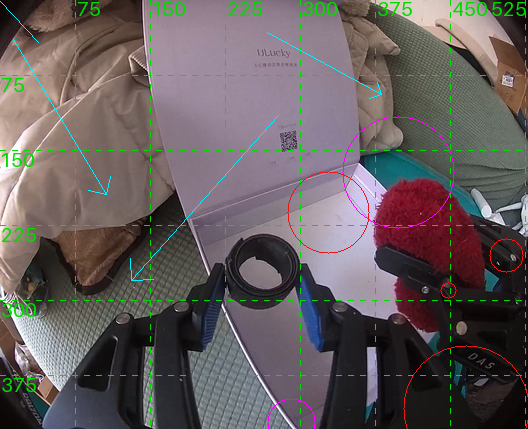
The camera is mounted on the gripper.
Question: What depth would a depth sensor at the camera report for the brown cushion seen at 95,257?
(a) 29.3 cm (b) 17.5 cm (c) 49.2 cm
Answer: (b)

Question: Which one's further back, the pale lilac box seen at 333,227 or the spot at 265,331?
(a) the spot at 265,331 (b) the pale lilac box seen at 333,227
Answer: (b)

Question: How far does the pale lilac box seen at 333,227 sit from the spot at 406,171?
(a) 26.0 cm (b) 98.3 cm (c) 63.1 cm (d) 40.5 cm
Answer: (a)

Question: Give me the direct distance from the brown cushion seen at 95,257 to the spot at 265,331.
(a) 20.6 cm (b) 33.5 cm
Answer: (a)

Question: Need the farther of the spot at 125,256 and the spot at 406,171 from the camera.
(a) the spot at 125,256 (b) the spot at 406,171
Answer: (b)

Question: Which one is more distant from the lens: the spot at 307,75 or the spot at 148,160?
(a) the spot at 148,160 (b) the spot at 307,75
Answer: (b)

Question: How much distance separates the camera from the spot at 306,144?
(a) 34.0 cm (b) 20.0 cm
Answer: (b)

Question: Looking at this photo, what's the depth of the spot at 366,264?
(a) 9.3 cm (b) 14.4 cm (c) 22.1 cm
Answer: (c)

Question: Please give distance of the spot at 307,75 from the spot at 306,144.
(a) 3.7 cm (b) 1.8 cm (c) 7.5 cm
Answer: (c)

